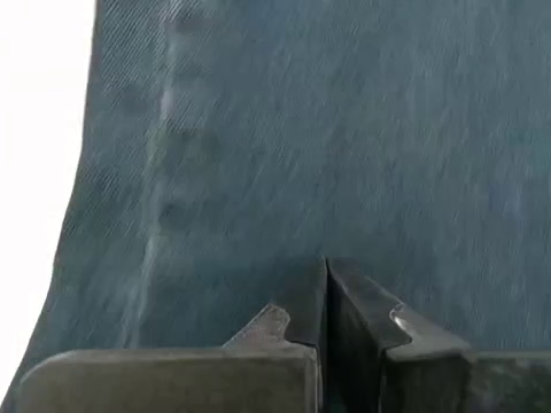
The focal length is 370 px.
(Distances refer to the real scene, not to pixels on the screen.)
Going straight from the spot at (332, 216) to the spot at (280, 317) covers 5.7 centimeters.
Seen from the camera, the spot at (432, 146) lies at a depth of 12.6 centimeters.
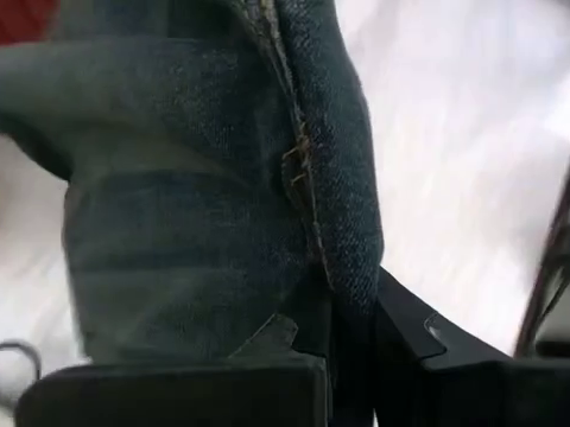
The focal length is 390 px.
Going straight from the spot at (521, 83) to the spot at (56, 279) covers 65.9 centimeters.
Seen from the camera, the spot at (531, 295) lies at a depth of 46.2 centimeters.
